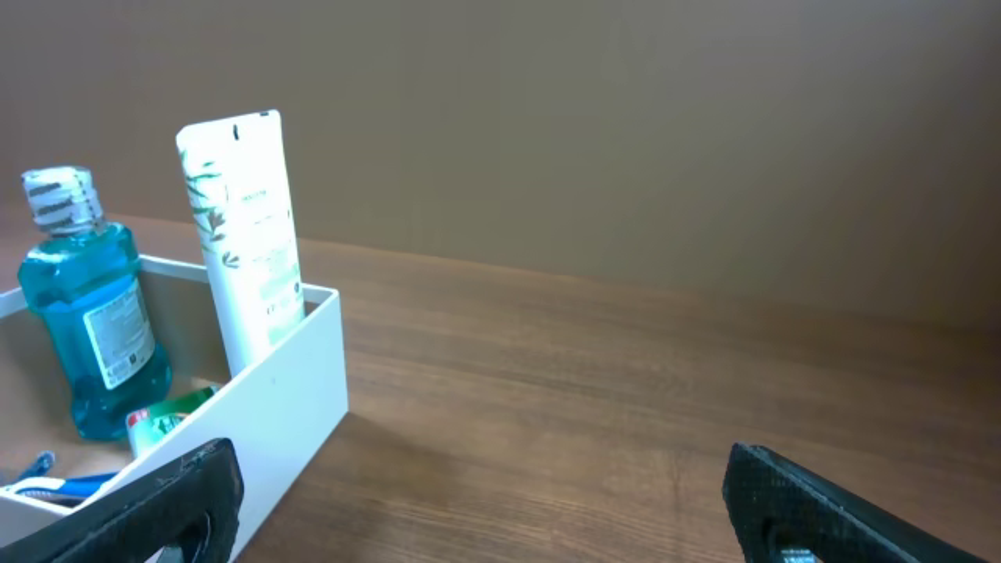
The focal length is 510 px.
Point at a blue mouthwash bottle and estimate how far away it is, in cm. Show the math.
Position in the image: (78, 274)
Opposite edges: (49, 168), (125, 422)
Size in pixels = √((125 - 49)² + (422 - 168)²) = 265 px
True size ≈ 16.3 cm
Distance = focal length × true size / size in pixels = 510 × 16.3 / 265 = 31.4 cm
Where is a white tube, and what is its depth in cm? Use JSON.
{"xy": [230, 150], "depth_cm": 25.6}
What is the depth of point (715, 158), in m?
0.53
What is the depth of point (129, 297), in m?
0.33
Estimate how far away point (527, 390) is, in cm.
41.5
